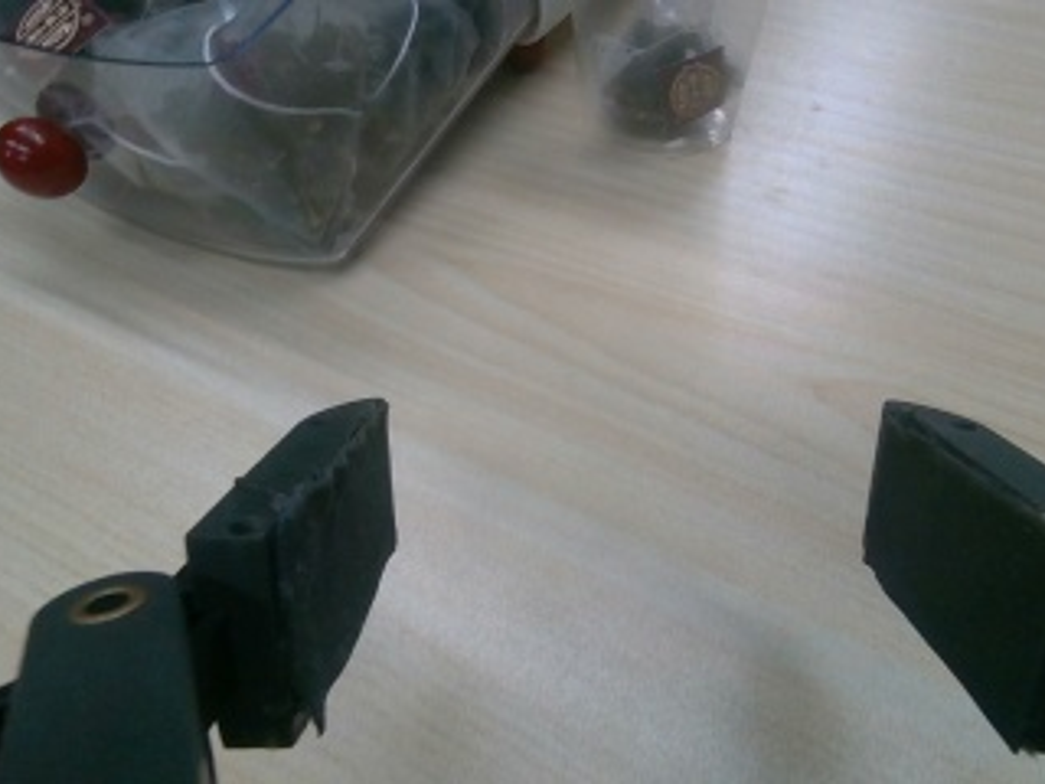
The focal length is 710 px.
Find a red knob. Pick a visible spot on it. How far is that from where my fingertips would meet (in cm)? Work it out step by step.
Where the fingertips would meet: at (619, 433), depth ≈ 11.2 cm
Red knob: at (37, 151), depth ≈ 15.4 cm
Forward = object depth - fingertip depth = 15.4 - 11.2 = 4.2 cm
Right of the fingertips ≈ -12.4 cm
Down from the fingertips ≈ -5.9 cm
Total distance = sqrt(forward^2 + right^2 + down^2) = sqrt(4.2^2 + (-12.4)^2 + (-5.9)^2) = 14.4 cm
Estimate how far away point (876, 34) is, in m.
0.266
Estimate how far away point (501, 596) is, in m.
0.129
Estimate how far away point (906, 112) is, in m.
0.231
